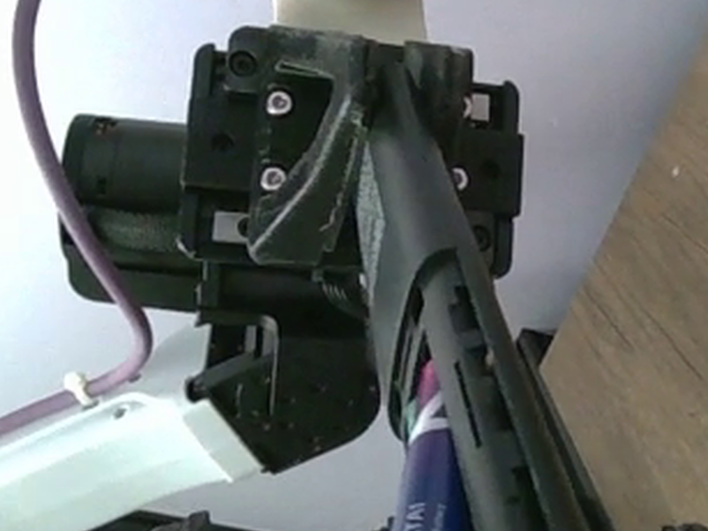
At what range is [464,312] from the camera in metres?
0.129

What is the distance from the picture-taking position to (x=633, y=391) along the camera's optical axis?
1.936ft

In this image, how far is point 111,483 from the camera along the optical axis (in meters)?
0.409

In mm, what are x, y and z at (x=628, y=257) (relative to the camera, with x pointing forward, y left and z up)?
(646, -202, 6)

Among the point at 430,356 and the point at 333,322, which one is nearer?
the point at 430,356

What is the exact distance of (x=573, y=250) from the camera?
0.773 metres

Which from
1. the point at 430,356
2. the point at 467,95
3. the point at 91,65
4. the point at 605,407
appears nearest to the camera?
the point at 430,356

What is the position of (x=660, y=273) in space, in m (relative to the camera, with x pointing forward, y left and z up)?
(0.593, -0.209, -0.006)

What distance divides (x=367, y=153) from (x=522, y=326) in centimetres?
63.1

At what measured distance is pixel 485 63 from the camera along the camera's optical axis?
0.691 m

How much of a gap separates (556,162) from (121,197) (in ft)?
1.580

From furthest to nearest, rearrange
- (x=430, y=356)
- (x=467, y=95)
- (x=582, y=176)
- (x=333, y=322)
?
(x=582, y=176) > (x=333, y=322) > (x=467, y=95) > (x=430, y=356)

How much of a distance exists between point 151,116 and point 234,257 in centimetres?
43.3

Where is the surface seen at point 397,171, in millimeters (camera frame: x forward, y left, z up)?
(172, -9, 18)

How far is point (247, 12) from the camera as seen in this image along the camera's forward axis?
2.147 feet

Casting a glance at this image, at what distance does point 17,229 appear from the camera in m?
0.718

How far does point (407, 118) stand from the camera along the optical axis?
189 millimetres

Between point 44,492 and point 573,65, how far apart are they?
493mm

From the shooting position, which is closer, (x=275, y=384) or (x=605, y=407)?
(x=275, y=384)

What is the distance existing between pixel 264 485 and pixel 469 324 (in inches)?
30.35

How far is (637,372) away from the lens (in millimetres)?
590

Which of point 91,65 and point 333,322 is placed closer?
point 333,322

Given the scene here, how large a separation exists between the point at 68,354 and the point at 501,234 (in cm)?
58.0
